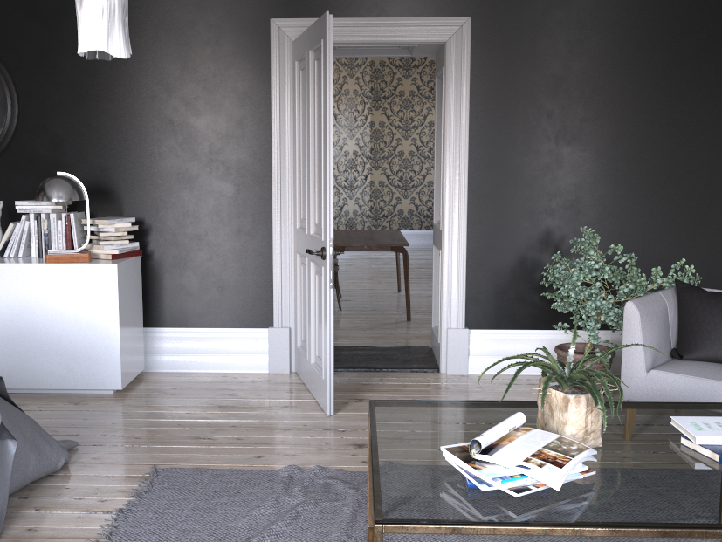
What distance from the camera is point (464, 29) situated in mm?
5373

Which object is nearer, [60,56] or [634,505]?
[634,505]

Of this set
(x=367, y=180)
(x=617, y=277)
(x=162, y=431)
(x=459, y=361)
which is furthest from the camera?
(x=367, y=180)

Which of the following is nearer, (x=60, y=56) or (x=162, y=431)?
(x=162, y=431)

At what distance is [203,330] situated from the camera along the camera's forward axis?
5.66 m

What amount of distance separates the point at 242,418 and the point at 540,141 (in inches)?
111

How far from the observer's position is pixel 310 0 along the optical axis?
211 inches

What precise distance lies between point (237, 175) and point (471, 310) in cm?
195

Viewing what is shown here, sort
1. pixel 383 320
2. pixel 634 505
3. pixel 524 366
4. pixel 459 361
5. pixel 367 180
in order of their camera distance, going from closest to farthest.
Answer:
pixel 634 505 < pixel 524 366 < pixel 459 361 < pixel 383 320 < pixel 367 180

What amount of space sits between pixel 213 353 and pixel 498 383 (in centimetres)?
207

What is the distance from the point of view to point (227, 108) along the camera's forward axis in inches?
215

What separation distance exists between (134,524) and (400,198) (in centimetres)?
1172

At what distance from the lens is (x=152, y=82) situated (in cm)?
543

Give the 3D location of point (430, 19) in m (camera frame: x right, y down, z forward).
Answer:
(0.48, -1.74, 5.36)

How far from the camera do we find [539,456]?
227 cm

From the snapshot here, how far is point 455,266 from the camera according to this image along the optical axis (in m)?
5.61

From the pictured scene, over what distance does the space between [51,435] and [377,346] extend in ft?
9.65

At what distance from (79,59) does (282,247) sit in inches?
77.3

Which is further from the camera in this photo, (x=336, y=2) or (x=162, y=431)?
(x=336, y=2)

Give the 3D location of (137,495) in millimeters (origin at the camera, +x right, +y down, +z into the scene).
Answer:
(-1026, 1029, 3523)

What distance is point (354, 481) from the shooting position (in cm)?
372

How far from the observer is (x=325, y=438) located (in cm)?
431

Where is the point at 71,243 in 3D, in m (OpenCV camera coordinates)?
(-1.99, -0.19, 5.23)
